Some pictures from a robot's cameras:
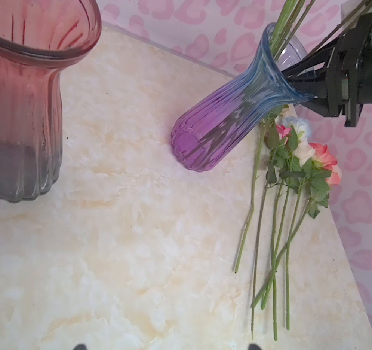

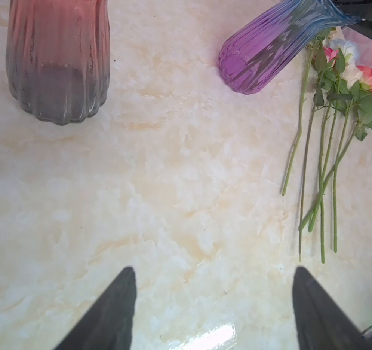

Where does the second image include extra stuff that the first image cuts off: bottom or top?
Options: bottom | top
bottom
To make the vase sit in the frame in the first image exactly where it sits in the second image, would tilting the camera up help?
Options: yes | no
no
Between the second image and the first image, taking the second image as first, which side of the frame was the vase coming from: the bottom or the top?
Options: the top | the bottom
the top
